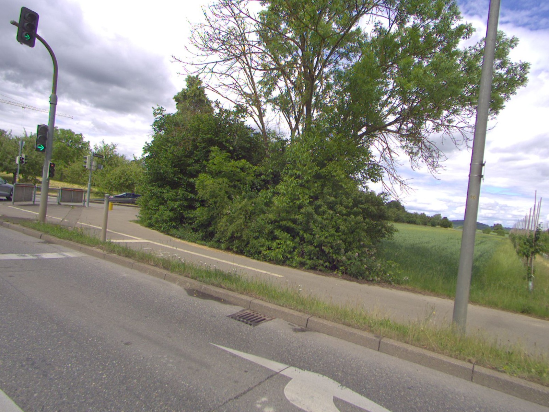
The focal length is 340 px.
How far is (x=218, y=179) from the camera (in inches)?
517

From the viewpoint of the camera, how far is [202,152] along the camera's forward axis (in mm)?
14842

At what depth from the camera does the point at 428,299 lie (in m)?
9.15

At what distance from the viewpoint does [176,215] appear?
47.9 ft

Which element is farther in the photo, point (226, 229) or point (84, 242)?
point (226, 229)

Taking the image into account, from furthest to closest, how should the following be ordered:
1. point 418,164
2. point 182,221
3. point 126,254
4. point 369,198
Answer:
point 182,221 > point 418,164 > point 369,198 > point 126,254

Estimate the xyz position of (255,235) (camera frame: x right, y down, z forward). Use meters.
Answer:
(-0.68, 0.99, 11.97)

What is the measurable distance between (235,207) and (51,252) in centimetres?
569

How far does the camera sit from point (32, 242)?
866 cm

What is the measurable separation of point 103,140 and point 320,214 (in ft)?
165

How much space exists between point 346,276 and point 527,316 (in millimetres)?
4975

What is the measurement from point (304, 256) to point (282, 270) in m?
1.79

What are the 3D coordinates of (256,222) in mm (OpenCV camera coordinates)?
(-625, 572, 12220)

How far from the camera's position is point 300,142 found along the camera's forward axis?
1295 centimetres

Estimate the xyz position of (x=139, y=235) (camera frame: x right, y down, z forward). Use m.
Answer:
(-5.11, 1.09, 13.12)

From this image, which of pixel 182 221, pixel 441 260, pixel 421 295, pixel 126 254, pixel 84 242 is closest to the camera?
pixel 126 254

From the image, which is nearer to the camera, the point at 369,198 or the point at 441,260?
the point at 369,198

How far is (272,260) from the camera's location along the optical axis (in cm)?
1171

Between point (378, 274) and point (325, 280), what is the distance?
2.35 metres

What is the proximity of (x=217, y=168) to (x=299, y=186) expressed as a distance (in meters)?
3.40

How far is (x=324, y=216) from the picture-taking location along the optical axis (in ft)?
38.0

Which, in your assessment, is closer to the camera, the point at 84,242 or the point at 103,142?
the point at 84,242

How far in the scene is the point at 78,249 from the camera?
8.07m
